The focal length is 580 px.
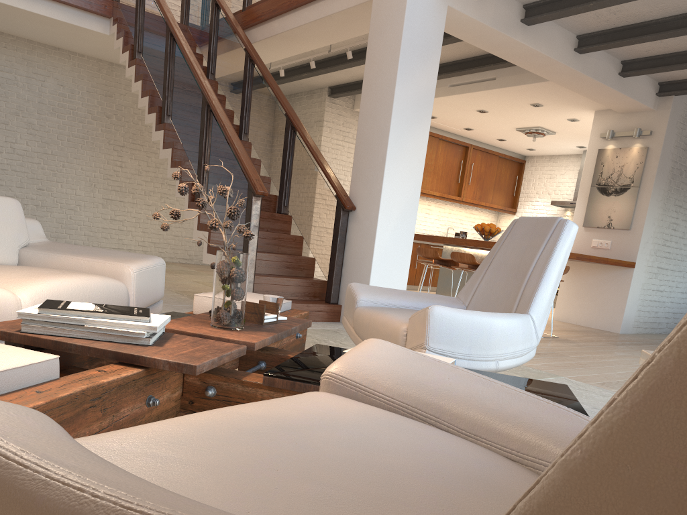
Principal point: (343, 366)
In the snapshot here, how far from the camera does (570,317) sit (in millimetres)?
8132

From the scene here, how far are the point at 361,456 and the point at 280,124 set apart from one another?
5790mm

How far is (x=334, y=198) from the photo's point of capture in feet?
17.5

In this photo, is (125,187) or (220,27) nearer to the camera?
(220,27)

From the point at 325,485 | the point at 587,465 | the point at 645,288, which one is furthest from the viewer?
the point at 645,288

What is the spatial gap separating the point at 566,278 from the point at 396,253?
400 centimetres

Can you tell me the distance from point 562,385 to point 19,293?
2.16 m

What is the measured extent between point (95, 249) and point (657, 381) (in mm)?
3560

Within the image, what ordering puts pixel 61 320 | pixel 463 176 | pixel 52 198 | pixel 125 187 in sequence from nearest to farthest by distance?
pixel 61 320, pixel 52 198, pixel 125 187, pixel 463 176

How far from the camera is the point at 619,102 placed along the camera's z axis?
22.9 feet

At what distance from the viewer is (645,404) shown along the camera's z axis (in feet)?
1.23

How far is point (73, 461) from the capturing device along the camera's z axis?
1.93 feet

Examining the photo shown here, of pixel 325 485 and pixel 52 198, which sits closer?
pixel 325 485

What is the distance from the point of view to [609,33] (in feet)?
18.7

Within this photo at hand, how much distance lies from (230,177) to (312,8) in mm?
2320

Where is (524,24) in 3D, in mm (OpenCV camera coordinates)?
(1681, -3181, 5437)

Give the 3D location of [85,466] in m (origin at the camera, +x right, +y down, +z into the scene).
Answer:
(-0.26, 0.10, 0.58)

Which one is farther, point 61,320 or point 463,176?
point 463,176

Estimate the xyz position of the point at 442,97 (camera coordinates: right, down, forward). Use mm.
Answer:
(1366, -3714, 8074)

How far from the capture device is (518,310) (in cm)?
289

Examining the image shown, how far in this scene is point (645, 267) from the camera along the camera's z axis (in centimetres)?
758

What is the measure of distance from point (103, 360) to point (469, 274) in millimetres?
5370

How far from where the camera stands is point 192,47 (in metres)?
7.62
